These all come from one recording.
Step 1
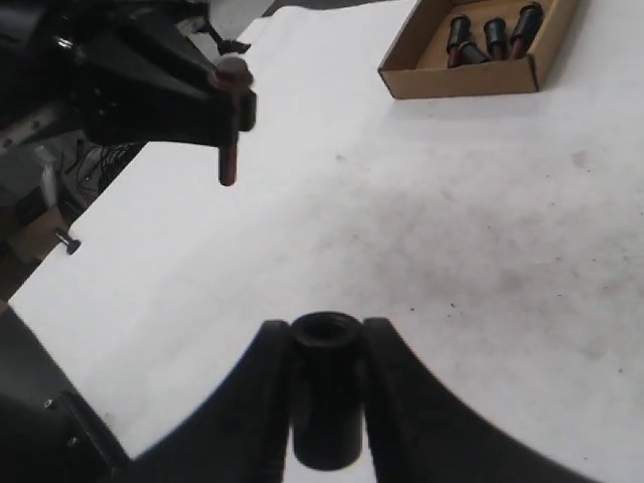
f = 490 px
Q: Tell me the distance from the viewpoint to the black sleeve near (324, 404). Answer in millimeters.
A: It's about 110 mm away.
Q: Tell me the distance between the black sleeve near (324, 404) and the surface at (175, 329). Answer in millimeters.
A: Best guess: 399 mm.
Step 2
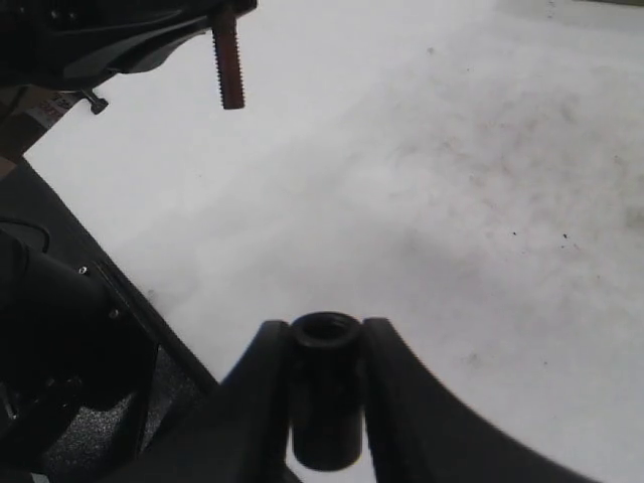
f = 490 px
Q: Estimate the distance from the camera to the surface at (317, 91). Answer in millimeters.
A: That's 486 mm.
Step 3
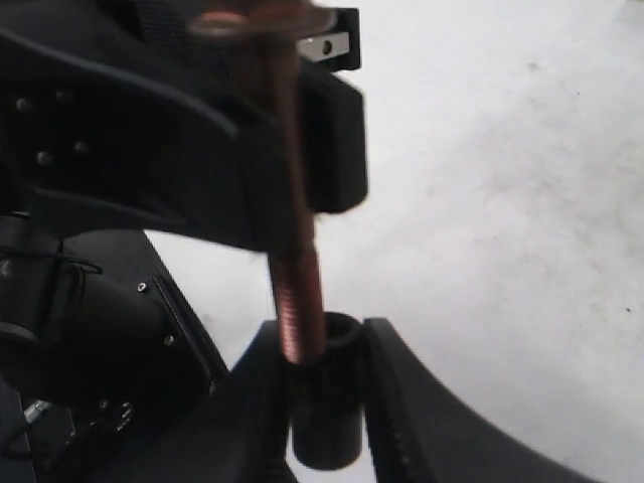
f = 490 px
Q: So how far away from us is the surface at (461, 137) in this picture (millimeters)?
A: Somewhere near 386 mm.
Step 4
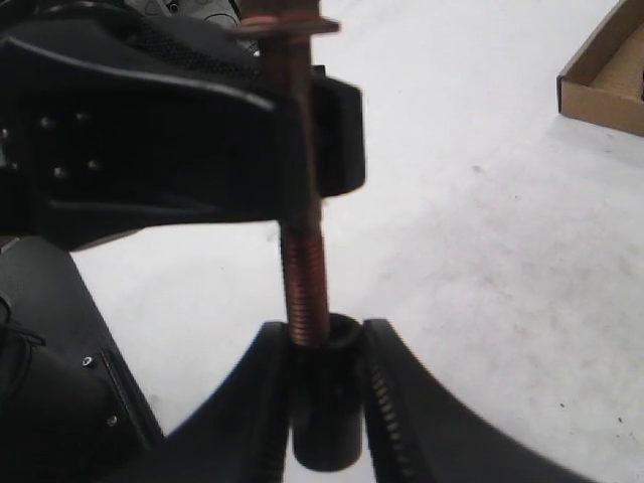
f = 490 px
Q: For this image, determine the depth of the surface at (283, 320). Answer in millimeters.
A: The surface at (283, 320) sits about 404 mm away.
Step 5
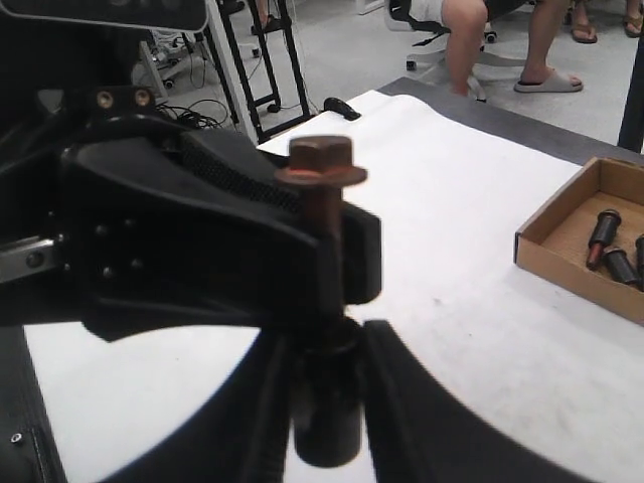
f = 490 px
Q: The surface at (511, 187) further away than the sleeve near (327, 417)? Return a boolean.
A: True
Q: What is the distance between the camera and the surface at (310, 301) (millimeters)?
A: Depth: 104 mm.
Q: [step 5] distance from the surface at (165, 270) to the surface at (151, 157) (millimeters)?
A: Roughly 36 mm.
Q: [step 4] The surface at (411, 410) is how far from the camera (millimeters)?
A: I'd say 78 mm.
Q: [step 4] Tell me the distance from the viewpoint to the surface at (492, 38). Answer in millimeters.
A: Roughly 531 mm.
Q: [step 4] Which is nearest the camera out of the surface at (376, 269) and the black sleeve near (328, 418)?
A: The black sleeve near (328, 418) is the nearer one.
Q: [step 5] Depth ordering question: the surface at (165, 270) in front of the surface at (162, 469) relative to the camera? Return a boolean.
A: False
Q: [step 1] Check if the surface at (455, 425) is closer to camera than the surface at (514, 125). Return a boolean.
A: True
